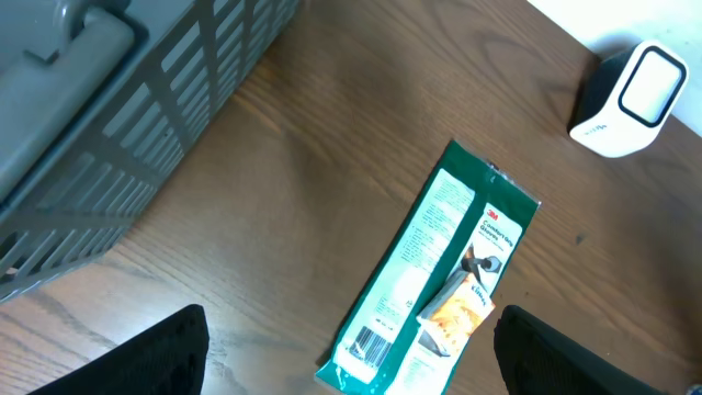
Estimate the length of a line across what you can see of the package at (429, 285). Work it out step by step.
Actual span ~ 12.2 cm
Edge pixels: (382, 258), (484, 316)
Span in pixels = sqrt((484 - 382)**2 + (316 - 258)**2) = 117 px
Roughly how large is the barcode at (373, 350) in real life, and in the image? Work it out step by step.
Actual span ~ 3.7 cm
Edge pixels: (355, 338), (384, 357)
Span in pixels = sqrt((384 - 355)**2 + (357 - 338)**2) = 35 px
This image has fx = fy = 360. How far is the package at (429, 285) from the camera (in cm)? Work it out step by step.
Distance from the camera = focal length * actual span / span in pixels = 360 * 12.2 / 117 = 37.5 cm
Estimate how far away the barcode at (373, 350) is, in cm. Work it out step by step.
Distance from the camera = focal length * actual span / span in pixels = 360 * 3.7 / 35 = 38.1 cm
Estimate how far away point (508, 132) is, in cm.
45.7
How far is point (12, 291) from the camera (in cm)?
17.7
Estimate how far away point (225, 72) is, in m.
0.245
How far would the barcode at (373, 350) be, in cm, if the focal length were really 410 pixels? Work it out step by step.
Distance from the camera = focal length * actual span / span in pixels = 410 * 3.7 / 35 = 43.3 cm
